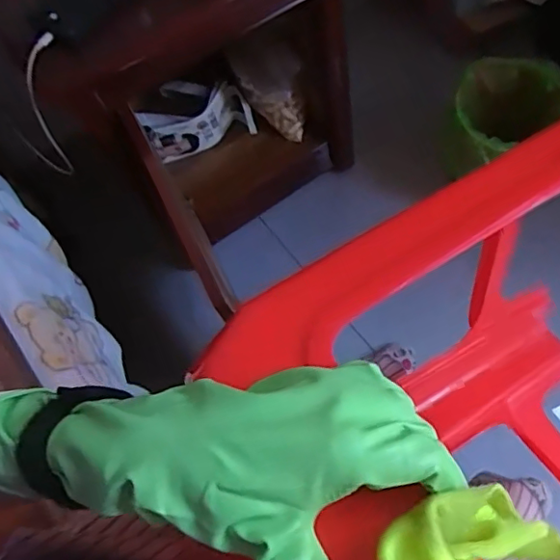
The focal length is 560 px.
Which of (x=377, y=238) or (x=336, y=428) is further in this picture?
(x=377, y=238)

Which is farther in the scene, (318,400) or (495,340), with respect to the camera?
(495,340)

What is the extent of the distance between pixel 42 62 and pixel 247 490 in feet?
2.41

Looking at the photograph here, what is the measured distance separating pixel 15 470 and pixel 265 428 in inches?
5.77

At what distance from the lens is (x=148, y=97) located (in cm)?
122.4

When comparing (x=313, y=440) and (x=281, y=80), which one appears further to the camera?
(x=281, y=80)

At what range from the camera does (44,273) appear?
0.79 metres

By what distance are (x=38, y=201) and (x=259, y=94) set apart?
1.542 feet

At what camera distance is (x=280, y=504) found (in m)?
0.22

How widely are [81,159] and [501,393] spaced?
78.8cm

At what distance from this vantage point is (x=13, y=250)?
76.8cm

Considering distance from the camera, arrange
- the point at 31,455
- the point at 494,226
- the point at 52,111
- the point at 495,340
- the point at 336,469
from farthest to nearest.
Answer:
the point at 52,111 → the point at 495,340 → the point at 494,226 → the point at 31,455 → the point at 336,469

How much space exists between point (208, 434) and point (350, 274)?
14.7 cm

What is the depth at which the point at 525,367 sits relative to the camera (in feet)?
2.13

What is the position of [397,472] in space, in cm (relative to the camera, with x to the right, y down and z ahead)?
(4.8, 7.8, 22.0)

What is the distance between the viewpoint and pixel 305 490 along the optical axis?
22.0cm

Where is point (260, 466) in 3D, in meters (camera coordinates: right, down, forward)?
(-0.006, 0.074, 0.224)

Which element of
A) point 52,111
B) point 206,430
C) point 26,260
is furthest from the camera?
point 52,111

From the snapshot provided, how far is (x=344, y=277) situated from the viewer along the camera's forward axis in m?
0.34

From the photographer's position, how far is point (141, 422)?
25.5cm

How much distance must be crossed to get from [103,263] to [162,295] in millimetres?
139

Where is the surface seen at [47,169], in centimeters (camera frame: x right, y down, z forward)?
(-40.2, -19.6, 106.1)

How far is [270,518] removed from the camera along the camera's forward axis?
0.23 meters
